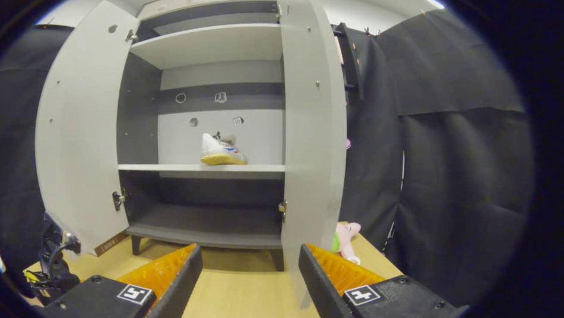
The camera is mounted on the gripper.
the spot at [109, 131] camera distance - 0.335 m.
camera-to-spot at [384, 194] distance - 0.939 m.
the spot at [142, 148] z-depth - 0.509 m.
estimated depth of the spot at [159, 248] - 0.455 m.
